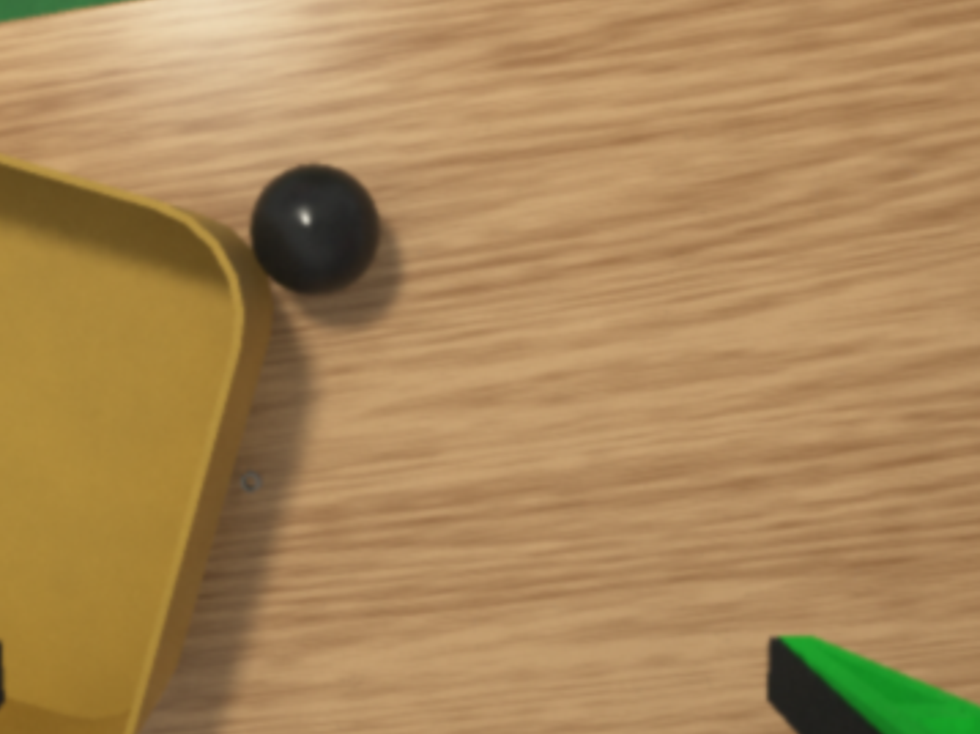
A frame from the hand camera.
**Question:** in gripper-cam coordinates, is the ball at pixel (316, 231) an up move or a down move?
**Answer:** Up.

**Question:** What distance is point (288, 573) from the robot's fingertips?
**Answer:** It measures 14.5 inches.

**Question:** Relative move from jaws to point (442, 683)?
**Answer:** The move is 1.3 inches right, 6.6 inches down and 13.6 inches forward.

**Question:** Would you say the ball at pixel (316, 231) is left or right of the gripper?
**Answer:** Pretty sure it's left.

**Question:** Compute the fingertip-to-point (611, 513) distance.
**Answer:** Around 14.6 inches, I'd say.

